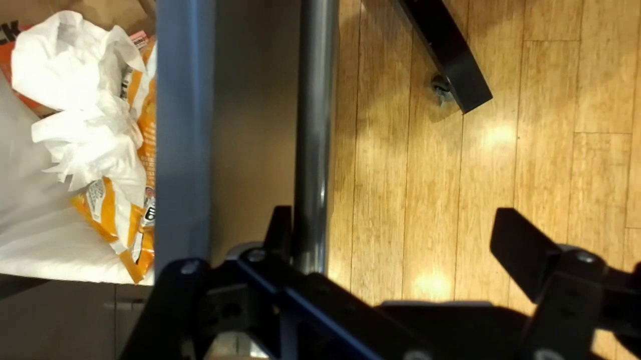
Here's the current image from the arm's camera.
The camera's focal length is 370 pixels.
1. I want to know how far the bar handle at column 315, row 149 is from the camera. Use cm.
14.0 cm
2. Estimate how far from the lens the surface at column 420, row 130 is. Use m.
0.992 m
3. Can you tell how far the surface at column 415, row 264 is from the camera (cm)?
100.8 cm
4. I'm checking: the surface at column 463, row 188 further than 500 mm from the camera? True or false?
true
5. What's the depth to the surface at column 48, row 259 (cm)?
35.8 cm
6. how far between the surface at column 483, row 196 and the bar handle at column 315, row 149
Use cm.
96.0 cm
